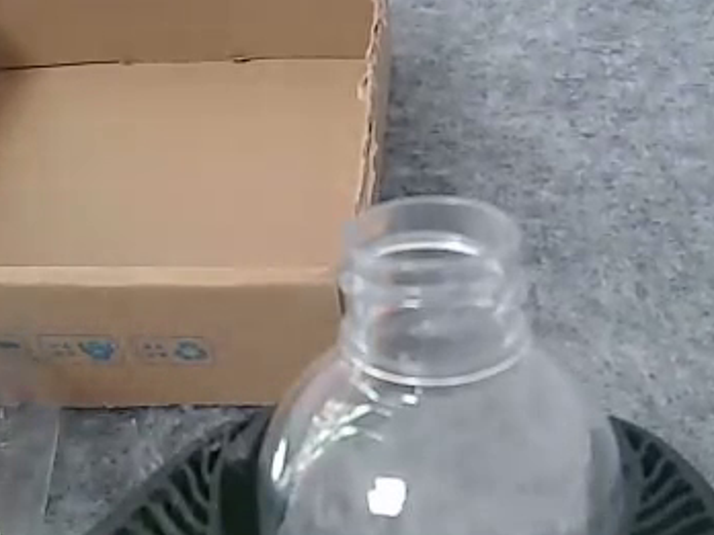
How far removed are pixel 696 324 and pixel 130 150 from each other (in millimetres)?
218

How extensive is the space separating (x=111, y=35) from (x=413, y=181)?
5.88 inches

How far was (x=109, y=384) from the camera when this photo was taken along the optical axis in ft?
0.879

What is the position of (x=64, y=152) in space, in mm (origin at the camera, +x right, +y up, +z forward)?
(-113, 45, 366)

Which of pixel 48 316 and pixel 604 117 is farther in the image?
pixel 604 117

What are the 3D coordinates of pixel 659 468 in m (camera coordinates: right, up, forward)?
(0.038, -0.025, 0.113)

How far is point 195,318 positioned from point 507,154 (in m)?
0.145

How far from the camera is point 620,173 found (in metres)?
0.321

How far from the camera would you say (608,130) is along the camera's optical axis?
33.6cm

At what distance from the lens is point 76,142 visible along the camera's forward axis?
37.0 cm

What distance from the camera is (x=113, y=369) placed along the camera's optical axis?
0.262 meters

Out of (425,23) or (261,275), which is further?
(425,23)

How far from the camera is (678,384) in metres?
0.263

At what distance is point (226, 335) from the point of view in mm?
244

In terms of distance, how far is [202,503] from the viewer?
111 millimetres

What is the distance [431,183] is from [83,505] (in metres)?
0.155

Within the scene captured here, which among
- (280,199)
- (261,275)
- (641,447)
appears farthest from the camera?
(280,199)

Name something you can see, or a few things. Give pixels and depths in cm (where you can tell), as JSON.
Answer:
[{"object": "bottle", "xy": [438, 503]}, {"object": "box", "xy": [134, 154], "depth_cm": 36.2}]
